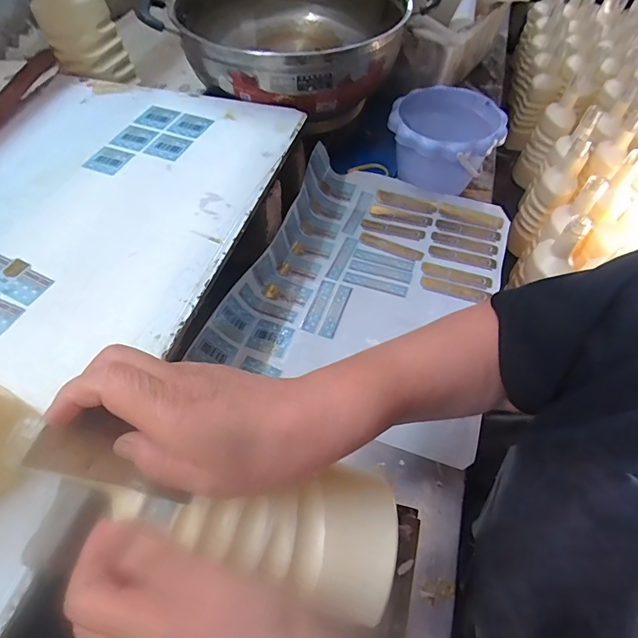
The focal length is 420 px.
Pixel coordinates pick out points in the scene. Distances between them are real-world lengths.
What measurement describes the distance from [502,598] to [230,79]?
602 mm

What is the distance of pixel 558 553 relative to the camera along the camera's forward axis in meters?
0.245

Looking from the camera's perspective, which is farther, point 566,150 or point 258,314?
point 566,150

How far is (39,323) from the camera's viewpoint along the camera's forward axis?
1.243ft

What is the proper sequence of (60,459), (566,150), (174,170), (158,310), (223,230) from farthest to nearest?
(566,150) → (174,170) → (223,230) → (158,310) → (60,459)

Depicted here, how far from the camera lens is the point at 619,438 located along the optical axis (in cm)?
23.0

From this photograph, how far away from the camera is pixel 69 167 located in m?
0.499

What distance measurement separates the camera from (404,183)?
0.636 metres

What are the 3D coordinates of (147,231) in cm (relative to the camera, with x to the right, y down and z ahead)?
(-17.4, -8.8, 43.2)

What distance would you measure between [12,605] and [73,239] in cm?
31.5

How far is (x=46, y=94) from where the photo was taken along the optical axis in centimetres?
60.4

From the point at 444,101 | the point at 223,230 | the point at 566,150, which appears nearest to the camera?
the point at 223,230

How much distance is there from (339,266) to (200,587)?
427 mm

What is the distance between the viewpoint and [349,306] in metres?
0.535

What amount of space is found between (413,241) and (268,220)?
0.721 ft

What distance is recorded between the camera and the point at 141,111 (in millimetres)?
558

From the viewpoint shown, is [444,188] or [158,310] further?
[444,188]

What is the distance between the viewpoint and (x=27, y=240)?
435 millimetres

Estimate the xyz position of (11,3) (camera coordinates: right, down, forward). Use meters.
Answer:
(-0.569, -0.582, 0.791)

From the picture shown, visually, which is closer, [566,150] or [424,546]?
[424,546]

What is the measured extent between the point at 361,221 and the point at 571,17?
1.272 m

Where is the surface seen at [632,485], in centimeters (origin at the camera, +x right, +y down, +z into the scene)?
(15.8, 8.4, 21.2)

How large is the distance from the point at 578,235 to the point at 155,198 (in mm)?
578
